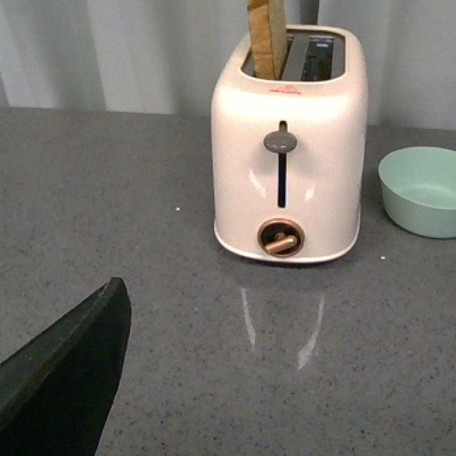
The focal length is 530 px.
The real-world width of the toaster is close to 122 mm.
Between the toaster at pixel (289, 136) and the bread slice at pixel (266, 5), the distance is 120 mm.
